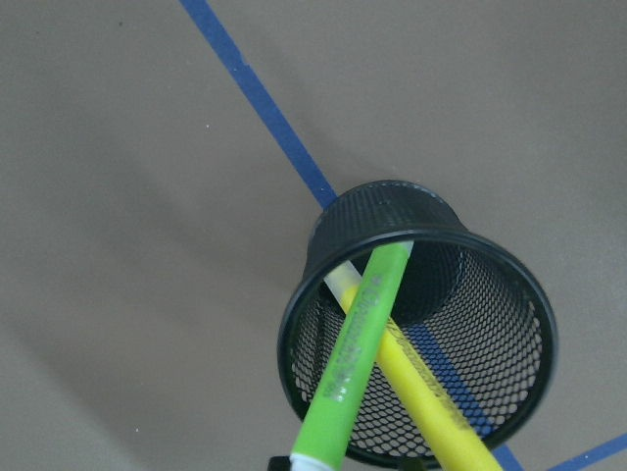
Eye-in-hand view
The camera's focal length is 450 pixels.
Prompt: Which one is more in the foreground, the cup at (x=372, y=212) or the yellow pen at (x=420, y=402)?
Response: The yellow pen.

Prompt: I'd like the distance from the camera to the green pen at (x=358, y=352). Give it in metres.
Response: Roughly 0.145 metres.

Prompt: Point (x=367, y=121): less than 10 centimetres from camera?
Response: No.

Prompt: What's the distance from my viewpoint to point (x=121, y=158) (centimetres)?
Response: Roughly 23.1 centimetres.

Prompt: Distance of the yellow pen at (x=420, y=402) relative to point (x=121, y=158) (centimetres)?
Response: Roughly 18.3 centimetres.

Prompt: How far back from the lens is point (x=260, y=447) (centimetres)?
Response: Roughly 28.1 centimetres.

